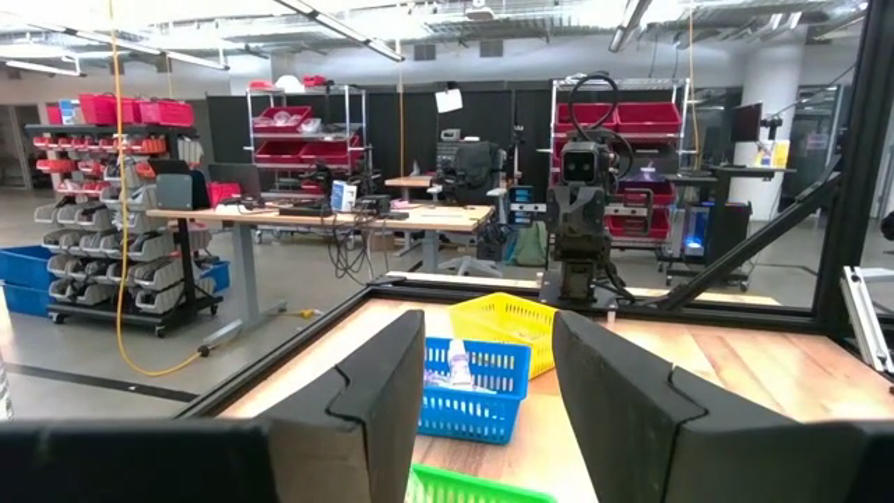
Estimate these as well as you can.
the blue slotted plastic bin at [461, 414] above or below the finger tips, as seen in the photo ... below
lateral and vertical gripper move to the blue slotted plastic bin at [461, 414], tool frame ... 1 mm left, then 218 mm down
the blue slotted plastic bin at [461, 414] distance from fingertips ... 323 mm
